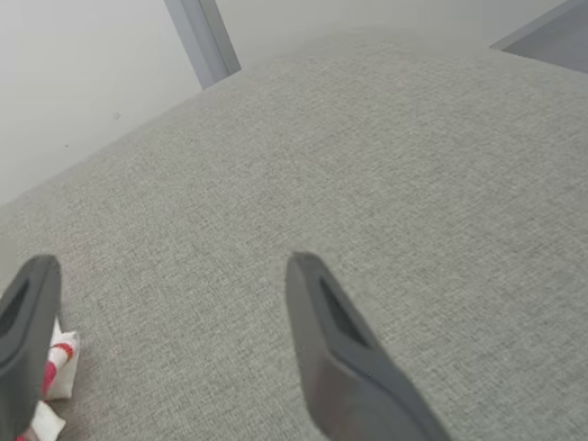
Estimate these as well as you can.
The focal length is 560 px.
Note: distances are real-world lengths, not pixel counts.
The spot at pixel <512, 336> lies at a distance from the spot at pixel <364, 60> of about 24 centimetres.
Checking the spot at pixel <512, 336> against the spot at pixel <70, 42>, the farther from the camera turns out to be the spot at pixel <70, 42>.
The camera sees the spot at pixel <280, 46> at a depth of 69 centimetres.
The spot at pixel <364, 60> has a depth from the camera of 40 centimetres.
